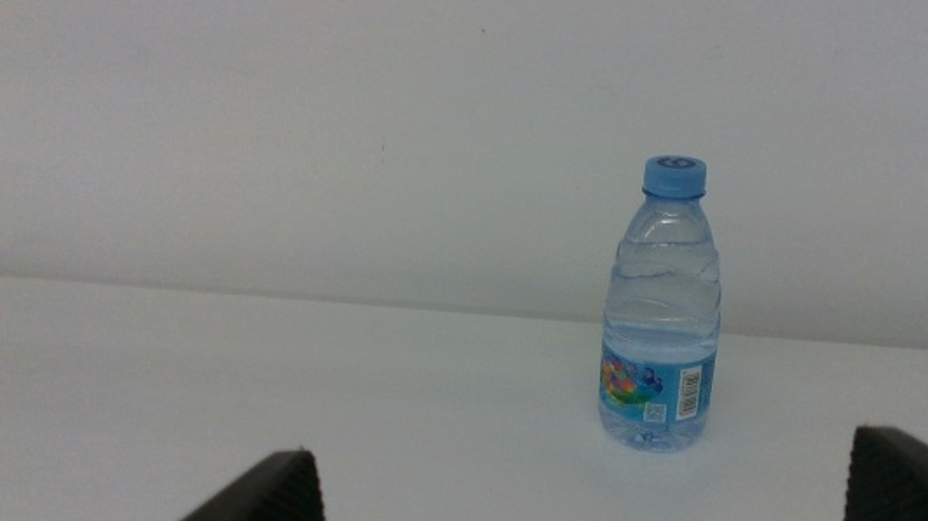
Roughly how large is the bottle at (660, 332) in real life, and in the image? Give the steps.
Actual size: about 17.3 cm
Endpoints: (653, 450), (671, 156)
Size in the image = sqrt((671 - 653)^2 + (450 - 156)^2) = 295 px
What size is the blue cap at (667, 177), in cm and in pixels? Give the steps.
Actual size: about 3.4 cm
Endpoints: (644, 177), (705, 177)
Size in the image = 705 - 644 = 61 px
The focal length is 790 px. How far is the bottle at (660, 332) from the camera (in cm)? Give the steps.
Depth = focal length * actual size / size in the image = 790 * 17.3 / 295 = 46.3 cm
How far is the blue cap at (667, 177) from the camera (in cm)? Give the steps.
Depth = focal length * actual size / size in the image = 790 * 3.4 / 61 = 44.0 cm
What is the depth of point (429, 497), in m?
0.428
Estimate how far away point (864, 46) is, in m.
0.572
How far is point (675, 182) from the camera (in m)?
0.434
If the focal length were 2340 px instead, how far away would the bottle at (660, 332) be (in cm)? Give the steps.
Depth = focal length * actual size / size in the image = 2340 * 17.3 / 295 = 137.2 cm
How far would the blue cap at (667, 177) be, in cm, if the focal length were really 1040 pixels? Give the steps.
Depth = focal length * actual size / size in the image = 1040 * 3.4 / 61 = 58.0 cm
